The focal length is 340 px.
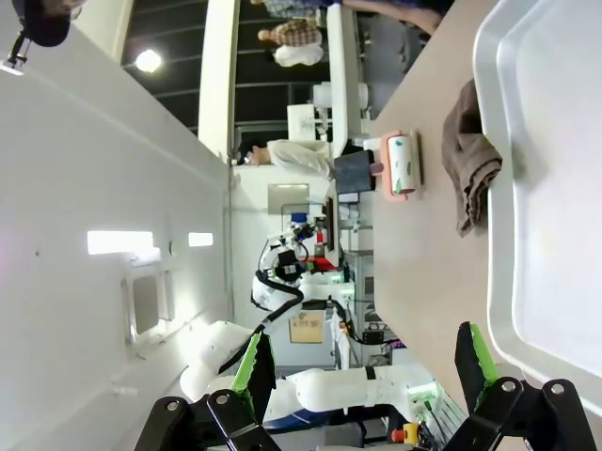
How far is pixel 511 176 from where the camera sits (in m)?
0.31

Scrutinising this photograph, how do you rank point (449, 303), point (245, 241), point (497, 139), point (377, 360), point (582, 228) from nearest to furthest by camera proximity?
point (582, 228)
point (497, 139)
point (449, 303)
point (377, 360)
point (245, 241)

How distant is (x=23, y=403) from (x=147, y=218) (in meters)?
2.08

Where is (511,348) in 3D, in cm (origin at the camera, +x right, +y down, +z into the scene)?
(21.4, 11.2, 28.4)

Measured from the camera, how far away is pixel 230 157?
5696 millimetres

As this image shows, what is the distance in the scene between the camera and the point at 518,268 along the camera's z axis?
30.1 centimetres

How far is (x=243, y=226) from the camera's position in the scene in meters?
5.83

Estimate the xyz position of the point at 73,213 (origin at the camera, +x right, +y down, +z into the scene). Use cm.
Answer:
(-150.3, -14.9, 198.8)

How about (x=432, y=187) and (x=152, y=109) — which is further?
(x=152, y=109)

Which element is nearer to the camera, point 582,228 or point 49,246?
point 582,228

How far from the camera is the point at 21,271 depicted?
1.47 metres

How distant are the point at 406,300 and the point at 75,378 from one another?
2.14 m

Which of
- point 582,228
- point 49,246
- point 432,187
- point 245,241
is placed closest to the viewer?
point 582,228

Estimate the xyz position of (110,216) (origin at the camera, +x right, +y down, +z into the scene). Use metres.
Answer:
(-1.463, -0.152, 2.440)

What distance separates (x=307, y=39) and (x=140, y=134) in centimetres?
311.4

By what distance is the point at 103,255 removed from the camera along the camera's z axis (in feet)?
7.58

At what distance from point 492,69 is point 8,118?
214.2 centimetres

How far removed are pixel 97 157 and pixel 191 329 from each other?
91.33 inches

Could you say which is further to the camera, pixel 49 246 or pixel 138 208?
pixel 138 208

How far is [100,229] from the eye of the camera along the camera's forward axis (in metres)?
2.29

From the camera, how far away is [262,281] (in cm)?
96.2

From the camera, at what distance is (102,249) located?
2314mm

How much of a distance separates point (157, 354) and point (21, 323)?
1.69 meters
